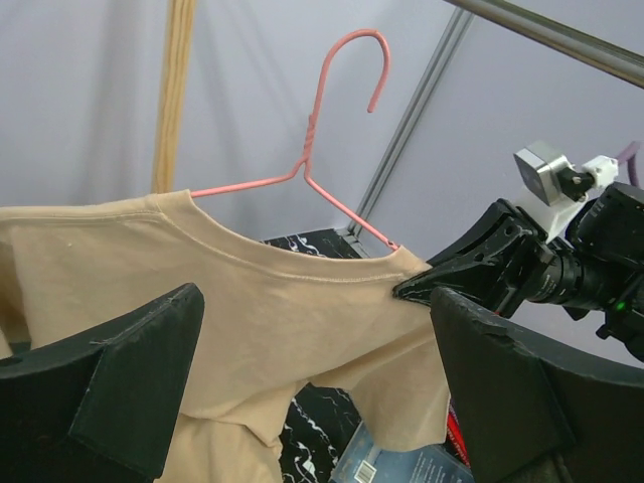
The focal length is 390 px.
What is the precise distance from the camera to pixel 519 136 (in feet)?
2.50

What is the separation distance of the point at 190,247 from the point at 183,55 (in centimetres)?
23.6

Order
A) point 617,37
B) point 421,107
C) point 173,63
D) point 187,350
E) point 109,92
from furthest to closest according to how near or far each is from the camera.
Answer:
point 421,107 → point 617,37 → point 109,92 → point 173,63 → point 187,350

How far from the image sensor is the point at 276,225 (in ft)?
2.92

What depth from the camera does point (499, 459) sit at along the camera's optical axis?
0.306 ft

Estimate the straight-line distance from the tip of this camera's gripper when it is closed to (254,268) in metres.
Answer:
0.20

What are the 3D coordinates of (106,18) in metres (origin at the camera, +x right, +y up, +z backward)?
(-0.246, 0.257, -0.440)

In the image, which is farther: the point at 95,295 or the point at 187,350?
the point at 95,295

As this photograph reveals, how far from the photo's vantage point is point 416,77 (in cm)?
85.3

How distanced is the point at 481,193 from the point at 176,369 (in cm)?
82.5

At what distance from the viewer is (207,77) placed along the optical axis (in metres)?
0.56

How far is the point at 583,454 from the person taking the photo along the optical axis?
0.07 m

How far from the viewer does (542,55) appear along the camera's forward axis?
0.71 meters

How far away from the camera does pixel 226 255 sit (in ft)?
1.04

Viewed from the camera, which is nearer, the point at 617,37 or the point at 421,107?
the point at 617,37

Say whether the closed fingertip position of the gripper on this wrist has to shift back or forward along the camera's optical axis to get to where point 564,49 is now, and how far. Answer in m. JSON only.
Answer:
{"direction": "forward", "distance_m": 0.023}

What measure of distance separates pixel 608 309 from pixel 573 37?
285mm

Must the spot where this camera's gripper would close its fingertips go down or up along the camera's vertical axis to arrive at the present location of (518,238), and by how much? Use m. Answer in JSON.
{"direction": "up", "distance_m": 0.024}

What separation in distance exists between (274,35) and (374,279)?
1.422 ft

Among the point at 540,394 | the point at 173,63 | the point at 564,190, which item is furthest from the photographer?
the point at 173,63

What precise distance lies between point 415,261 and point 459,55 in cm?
66.5

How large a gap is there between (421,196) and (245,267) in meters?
0.69

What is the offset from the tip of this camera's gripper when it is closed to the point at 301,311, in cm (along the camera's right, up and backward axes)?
(-1.9, -4.3, -21.8)

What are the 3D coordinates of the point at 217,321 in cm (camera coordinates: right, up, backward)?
(-9.9, -7.2, -36.9)

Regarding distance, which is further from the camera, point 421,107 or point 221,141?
point 421,107

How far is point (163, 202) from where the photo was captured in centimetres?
28.5

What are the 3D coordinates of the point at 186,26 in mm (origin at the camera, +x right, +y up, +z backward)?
(-140, 223, -397)
